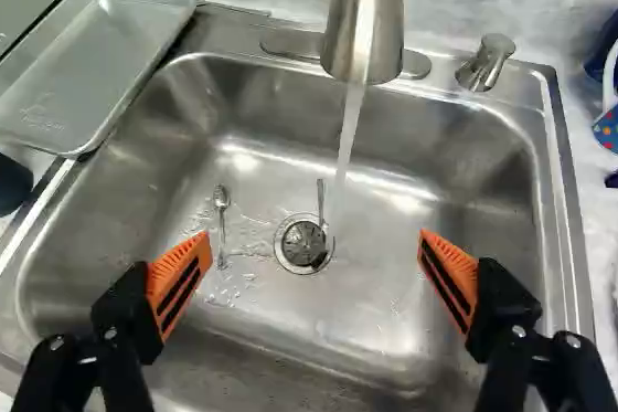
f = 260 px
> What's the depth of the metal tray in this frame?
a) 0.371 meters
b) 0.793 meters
a
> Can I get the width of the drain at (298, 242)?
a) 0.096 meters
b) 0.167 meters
a
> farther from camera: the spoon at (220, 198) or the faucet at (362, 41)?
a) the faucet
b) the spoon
b
